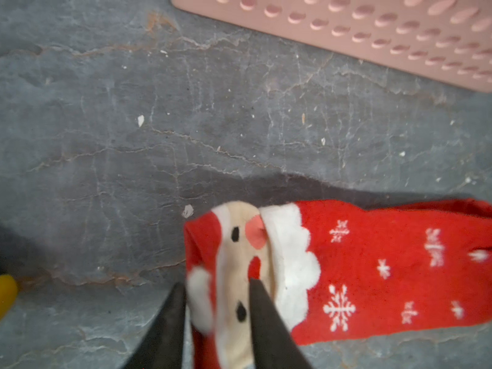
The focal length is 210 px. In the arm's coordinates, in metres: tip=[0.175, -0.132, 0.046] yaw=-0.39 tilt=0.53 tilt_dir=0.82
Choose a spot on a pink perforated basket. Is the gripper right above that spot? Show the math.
Pink perforated basket: at (443, 40)
Where the gripper would land: (215, 295)
Error right in the picture ≈ 0.136 m
Error up in the picture ≈ 0.126 m
Picture right, in the arm's axes = (cos(yaw), sin(yaw)) = (cos(-0.39), sin(-0.39)) = (0.925, -0.380)
Picture up, in the arm's axes = (-sin(yaw), cos(yaw)) = (0.380, 0.925)
Move = error right × picture right + error up × picture up = 0.136 × (0.925, -0.380) + 0.126 × (0.380, 0.925) = (0.174, 0.065) m
New position = tip + move = (0.175, -0.132) + (0.174, 0.065) = (0.349, -0.067) m
Length of the move = √(0.174² + 0.065²) = 0.186 m
Lined up (within 0.02 m)? 0.186 ≥ 0.02, so no
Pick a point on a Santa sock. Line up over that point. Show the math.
Santa sock: at (361, 273)
Where the gripper would land: (215, 295)
Error right in the picture ≈ 0.101 m
Error up in the picture ≈ -0.007 m, after correcting for the viewing angle (in raw pixels, the point is above the landing spot)
Picture right, in the arm's axes = (cos(yaw), sin(yaw)) = (cos(-0.39), sin(-0.39)) = (0.925, -0.380)
Picture up, in the arm's axes = (-sin(yaw), cos(yaw)) = (0.380, 0.925)
Move = error right × picture right + error up × picture up = 0.101 × (0.925, -0.380) + (-0.007) × (0.380, 0.925) = (0.091, -0.045) m
New position = tip + move = (0.175, -0.132) + (0.091, -0.045) = (0.266, -0.177) m
Length of the move = √(0.091² + (-0.045)²) = 0.102 m
Lined up already (within 0.02 m)? 0.102 ≥ 0.02, so no
